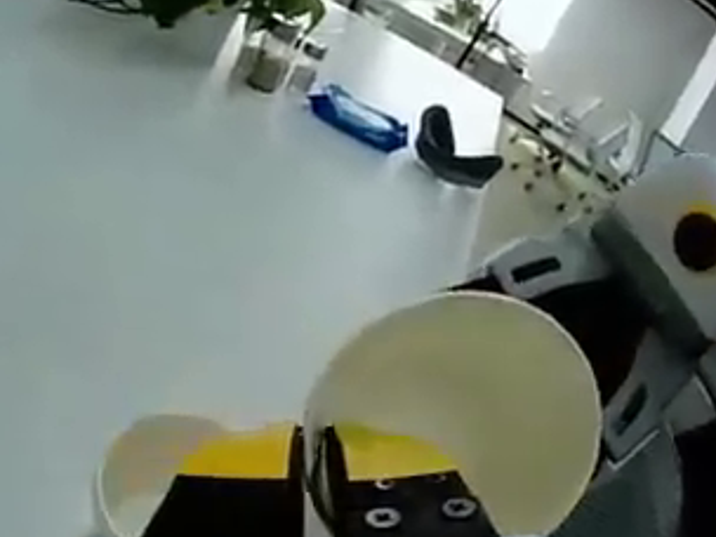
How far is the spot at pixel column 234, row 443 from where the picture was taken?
It's roughly 10.3 cm from the lens.
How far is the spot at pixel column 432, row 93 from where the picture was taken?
It's roughly 131.2 cm from the lens.
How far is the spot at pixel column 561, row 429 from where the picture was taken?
It's roughly 12.6 cm from the lens.
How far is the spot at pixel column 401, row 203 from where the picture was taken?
It's roughly 69.3 cm from the lens.
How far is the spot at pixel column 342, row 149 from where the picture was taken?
It's roughly 73.3 cm from the lens.
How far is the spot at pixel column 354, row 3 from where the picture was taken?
It's roughly 205.0 cm from the lens.
